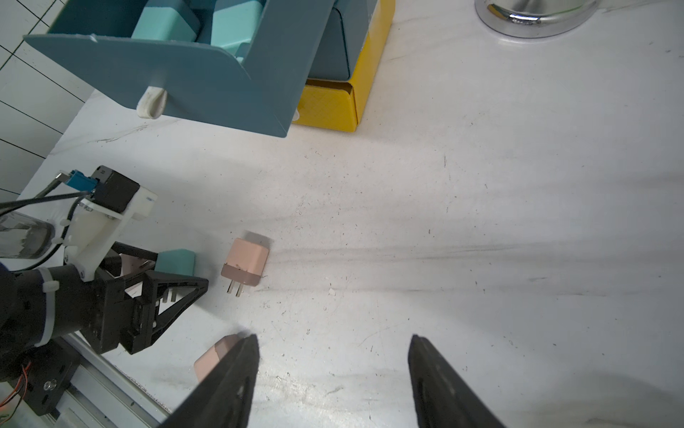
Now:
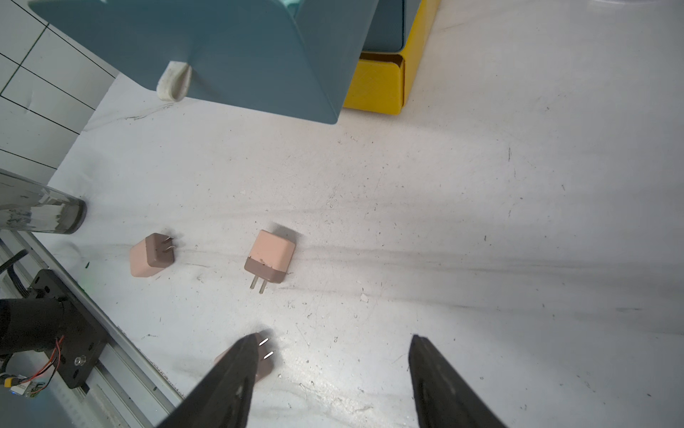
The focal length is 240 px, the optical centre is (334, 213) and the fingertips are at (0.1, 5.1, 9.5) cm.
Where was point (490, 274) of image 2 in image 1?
[434, 261]
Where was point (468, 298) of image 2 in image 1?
[418, 283]
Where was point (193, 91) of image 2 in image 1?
[168, 111]
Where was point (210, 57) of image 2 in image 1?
[182, 85]
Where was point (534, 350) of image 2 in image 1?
[471, 320]
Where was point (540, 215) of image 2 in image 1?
[470, 209]
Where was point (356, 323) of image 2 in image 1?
[326, 315]
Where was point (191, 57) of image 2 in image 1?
[166, 84]
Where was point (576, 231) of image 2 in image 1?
[497, 220]
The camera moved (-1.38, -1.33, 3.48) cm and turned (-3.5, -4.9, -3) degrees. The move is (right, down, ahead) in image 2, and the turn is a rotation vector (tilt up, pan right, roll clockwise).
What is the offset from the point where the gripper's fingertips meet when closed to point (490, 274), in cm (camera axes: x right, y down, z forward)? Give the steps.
Match in image 1: (434, 261)
Lens distortion: small
Without the rotation = (434, 261) rotated by (3.5, 4.9, 3) degrees = (455, 253)
Disparity in x = 455 − 490 = -35 px
Pixels from centre = 455 − 334 = 121 px
Depth = (focal length × move right − pixels from centre × move ahead) ÷ disparity = (240 × (-1.38) − 121 × 3.48) ÷ (-35) = (-331.2 − 421.08) ÷ (-35) = -752.28 ÷ (-35) = 21.5 cm
Right of the camera ≈ 14.0 cm
Down from the camera ≈ 5.1 cm
From the fingertips = (right, down, depth) − fingertips = (14.0, 5.1, 21.5) − (0.1, 5.1, 9.5) = (13.9, 0.0, 12.0) cm
Would the fingertips close on that exact spot? no
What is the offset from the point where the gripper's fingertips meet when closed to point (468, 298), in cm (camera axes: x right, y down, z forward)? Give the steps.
Match in image 1: (418, 283)
Lens distortion: small
Without the rotation = (418, 283) rotated by (3.5, 4.9, 3) degrees = (437, 274)
Disparity in x = 437 − 468 = -31 px
Pixels from centre = 437 − 334 = 103 px
Depth = (focal length × move right − pixels from centre × move ahead) ÷ disparity = (240 × (-1.38) − 103 × 3.48) ÷ (-31) = (-331.2 − 358.44) ÷ (-31) = -689.64 ÷ (-31) = 22.2 cm
Right of the camera ≈ 12.5 cm
Down from the camera ≈ 7.3 cm
From the fingertips = (right, down, depth) − fingertips = (12.5, 7.3, 22.2) − (0.1, 5.1, 9.5) = (12.4, 2.2, 12.7) cm
Would the fingertips close on that exact spot? no
